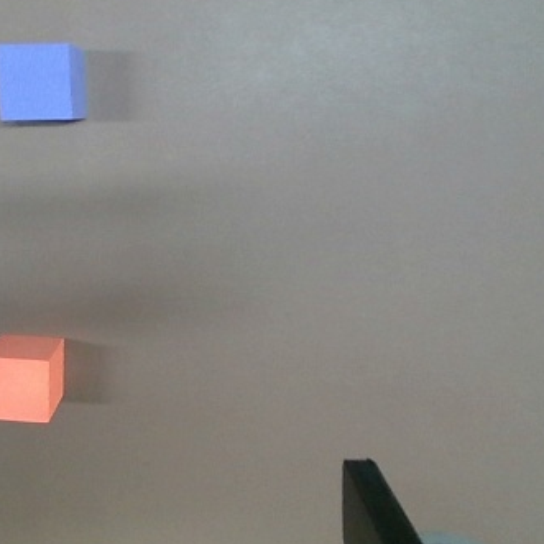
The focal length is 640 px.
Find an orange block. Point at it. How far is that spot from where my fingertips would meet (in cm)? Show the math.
Where the fingertips would meet: pixel (156, 472), depth ≈ 16.4 cm
Orange block: pixel (20, 368), depth ≈ 56.5 cm
Ahead = object depth − fingertip depth = 56.5 − 16.4 = 40.1 cm
Right of the fingertips ≈ -14.7 cm
Down from the fingertips ≈ 5.4 cm
Straight-line distance = √(ahead² + right² + down²) = √(40.1² + (-14.7)² + 5.4²) = 43.0 cm
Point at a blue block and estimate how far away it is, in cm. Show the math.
Position in the image: (38, 74)
Opposite edges: (40, 45), (42, 120)
Span in pixels = √((42 − 40)² + (120 − 45)²) = 75 px
Real span ≈ 5.9 cm
Distance from the camera = focal length × real span ÷ span in pixels = 640 × 5.9 ÷ 75 = 50.3 cm
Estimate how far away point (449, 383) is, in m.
0.620
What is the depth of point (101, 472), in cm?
65.3
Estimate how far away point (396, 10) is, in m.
0.545
